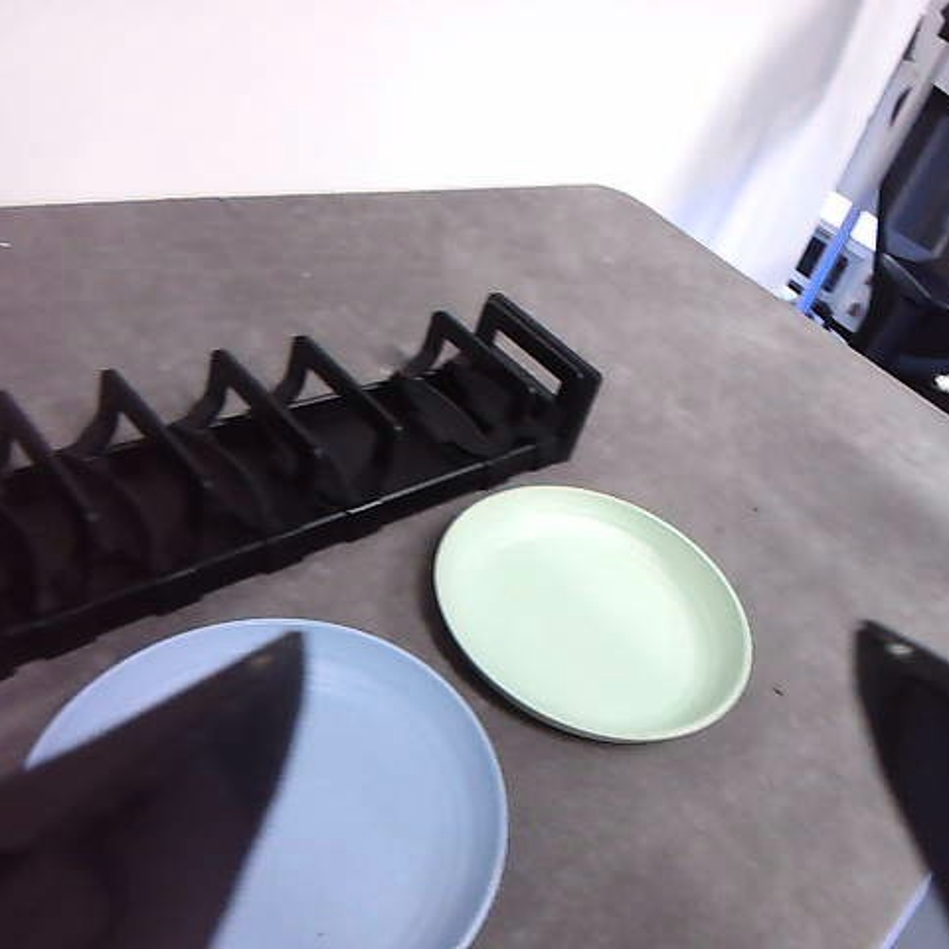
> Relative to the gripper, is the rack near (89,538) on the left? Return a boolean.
True
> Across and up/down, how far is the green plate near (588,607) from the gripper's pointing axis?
0.4 cm to the right and 20.6 cm down
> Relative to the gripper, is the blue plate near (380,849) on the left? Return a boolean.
True
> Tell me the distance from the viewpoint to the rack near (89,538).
Approximately 41.1 cm
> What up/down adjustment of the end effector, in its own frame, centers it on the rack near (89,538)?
9.9 cm down
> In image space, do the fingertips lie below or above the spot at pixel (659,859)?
Above
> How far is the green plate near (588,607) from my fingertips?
Approximately 43.9 cm
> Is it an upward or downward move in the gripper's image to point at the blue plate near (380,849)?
Down
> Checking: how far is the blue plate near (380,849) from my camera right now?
Approximately 40.5 cm
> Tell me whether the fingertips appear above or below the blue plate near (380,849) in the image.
Above
